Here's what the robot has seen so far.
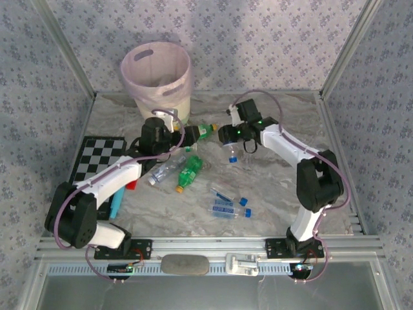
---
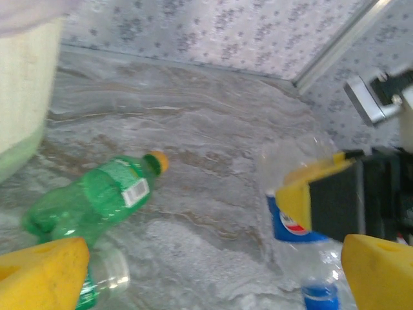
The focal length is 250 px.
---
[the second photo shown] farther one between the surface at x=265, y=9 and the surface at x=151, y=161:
The surface at x=265, y=9.
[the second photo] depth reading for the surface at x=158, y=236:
12in.
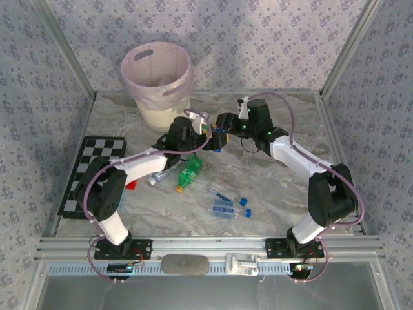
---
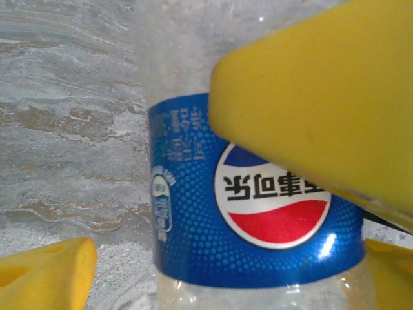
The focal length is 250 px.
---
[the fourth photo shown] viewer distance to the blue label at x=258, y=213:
2in.
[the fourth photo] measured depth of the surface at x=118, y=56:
15in.
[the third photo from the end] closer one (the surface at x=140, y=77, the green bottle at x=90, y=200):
The green bottle at x=90, y=200.
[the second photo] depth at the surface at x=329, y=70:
29in.
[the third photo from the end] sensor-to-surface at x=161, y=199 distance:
13in.
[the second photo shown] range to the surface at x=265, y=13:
21in.
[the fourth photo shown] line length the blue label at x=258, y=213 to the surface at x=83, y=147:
10in.
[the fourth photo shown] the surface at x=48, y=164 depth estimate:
9in.
